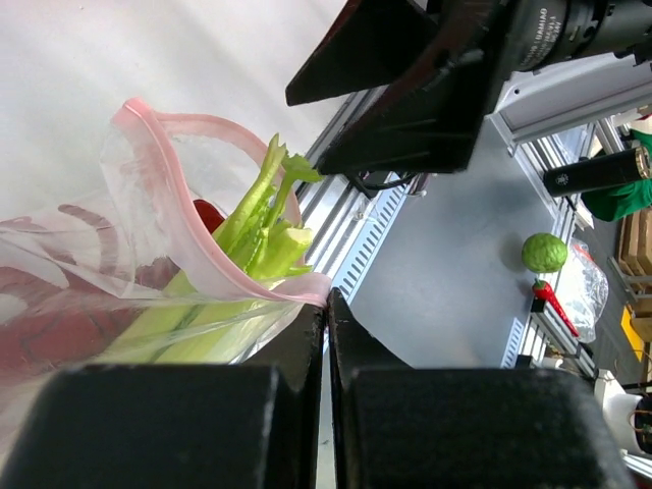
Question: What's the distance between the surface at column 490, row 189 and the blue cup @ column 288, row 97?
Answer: not visible

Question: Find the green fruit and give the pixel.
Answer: column 545, row 252

